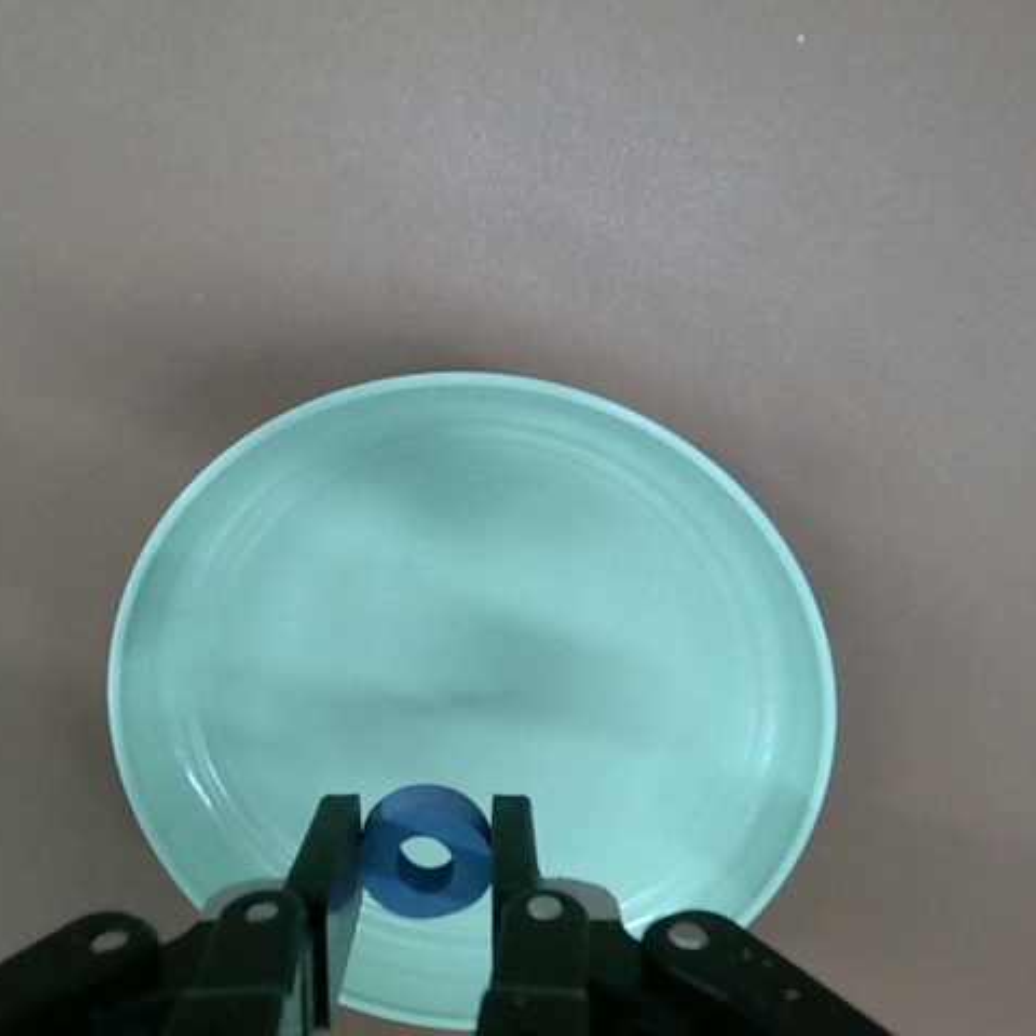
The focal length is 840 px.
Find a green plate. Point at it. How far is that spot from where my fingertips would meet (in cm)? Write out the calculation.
Where the fingertips would meet: at (422, 843), depth ≈ 16.4 cm
Green plate: at (480, 583), depth ≈ 23.8 cm
Ahead = object depth - fingertip depth = 23.8 - 16.4 = 7.4 cm
Right of the fingertips ≈ 1.2 cm
Down from the fingertips ≈ -4.6 cm
Total distance = √(ahead² + right² + down²) = √(7.4² + 1.2² + (-4.6)²) = 8.8 cm
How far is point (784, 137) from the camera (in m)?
0.21
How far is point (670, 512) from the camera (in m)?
0.22
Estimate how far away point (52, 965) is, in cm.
10.3
